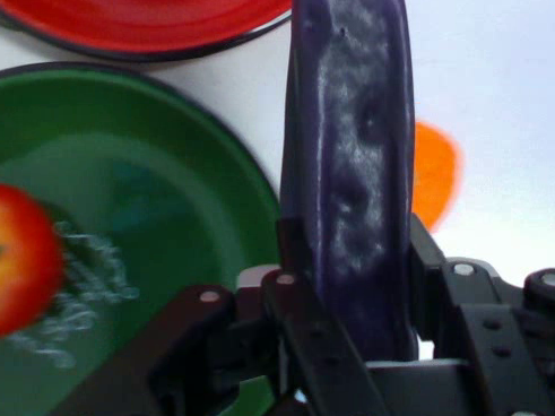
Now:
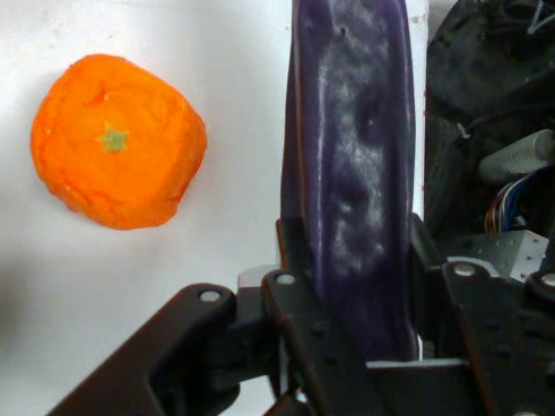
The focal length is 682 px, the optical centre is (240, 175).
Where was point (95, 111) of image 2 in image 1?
hidden
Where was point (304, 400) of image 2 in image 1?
on the gripper
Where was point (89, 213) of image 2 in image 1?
hidden
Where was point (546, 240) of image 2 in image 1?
out of view
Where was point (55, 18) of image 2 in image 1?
hidden
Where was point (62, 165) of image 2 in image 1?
hidden
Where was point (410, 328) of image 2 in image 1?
moved
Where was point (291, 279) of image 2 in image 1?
on the gripper
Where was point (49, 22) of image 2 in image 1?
hidden
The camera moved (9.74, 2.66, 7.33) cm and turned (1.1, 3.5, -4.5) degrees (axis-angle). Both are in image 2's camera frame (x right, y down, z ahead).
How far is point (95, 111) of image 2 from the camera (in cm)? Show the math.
In image 1: hidden, so can't triangulate
Depth ~ 22.0 cm
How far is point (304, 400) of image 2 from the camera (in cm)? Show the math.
In image 1: it moves with the camera, so can't triangulate
Depth ~ 10.9 cm
